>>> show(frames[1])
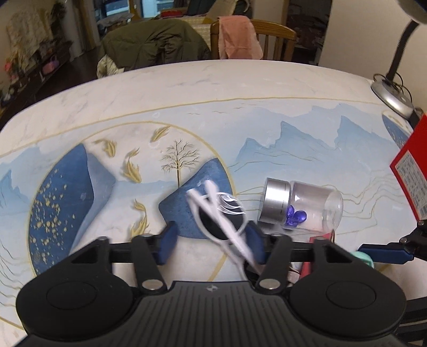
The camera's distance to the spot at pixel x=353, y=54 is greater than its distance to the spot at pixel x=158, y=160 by 40.9 cm.
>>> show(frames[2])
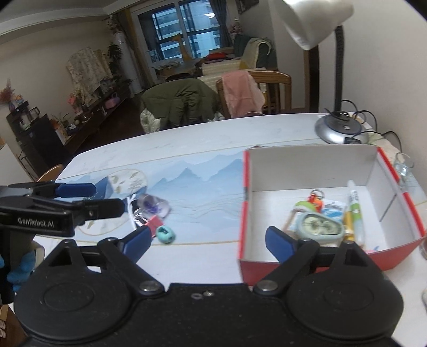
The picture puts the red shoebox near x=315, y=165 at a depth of 34.6 cm.
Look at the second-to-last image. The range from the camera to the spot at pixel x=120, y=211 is 17.8 cm.
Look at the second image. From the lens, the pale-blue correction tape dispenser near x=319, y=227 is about 26.6 cm away.
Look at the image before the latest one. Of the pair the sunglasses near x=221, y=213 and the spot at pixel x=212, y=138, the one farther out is the spot at pixel x=212, y=138.
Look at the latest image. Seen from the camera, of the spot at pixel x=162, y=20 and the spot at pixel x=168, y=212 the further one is the spot at pixel x=162, y=20.
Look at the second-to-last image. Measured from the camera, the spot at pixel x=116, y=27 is 207.2 cm away.
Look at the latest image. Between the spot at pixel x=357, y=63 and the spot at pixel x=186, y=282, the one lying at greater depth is the spot at pixel x=357, y=63.
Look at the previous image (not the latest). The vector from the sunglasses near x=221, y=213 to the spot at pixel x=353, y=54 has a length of 101.5 cm.
